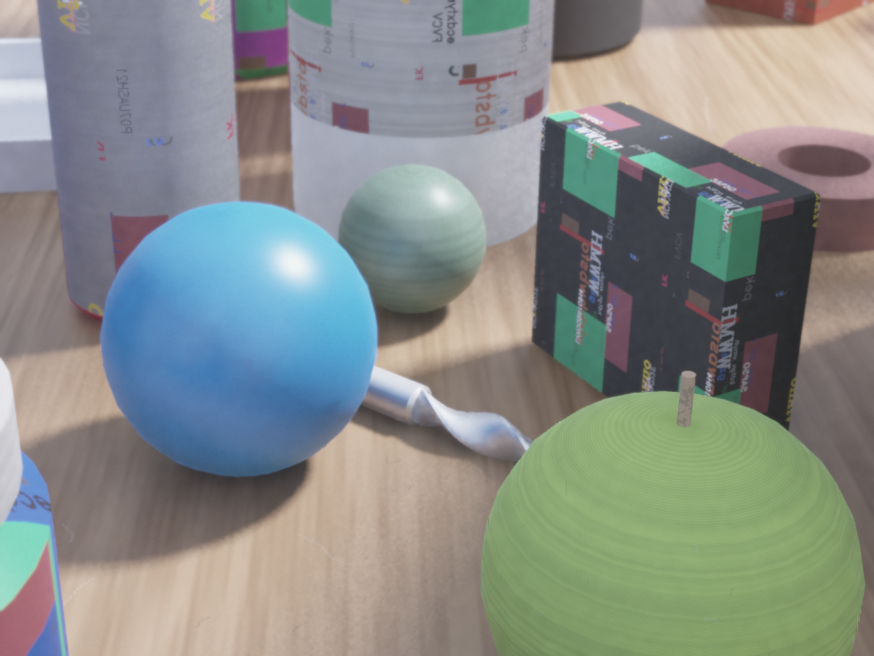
Quick one: depth of the box at pixel (x=668, y=261) (mm)? A rough figure will do. Digits only.
377
If I'm looking through this camera, how far away is the ball at pixel (x=239, y=339) (mm)? A rough figure will do. Digits only.
339
If I'm looking through this camera, how far away is pixel (x=806, y=524) (mm)? A rough figure will do. Digits only.
263
closest to cam between pixel (x=166, y=591) and pixel (x=400, y=35)?
pixel (x=166, y=591)
Between the ball at pixel (x=239, y=339) and the box at pixel (x=668, y=261), what's the distance (mm)? A rough figure will do. Digits only.
110
610 mm — is pixel (x=402, y=264) closer than that to the camera?
Yes
Check whether the distance from the camera to pixel (x=665, y=259) exceeds 900 mm.
No
If I'm looking through this camera, how far away is pixel (x=849, y=490) (mm)? A rough figure will do. Digits only.
376
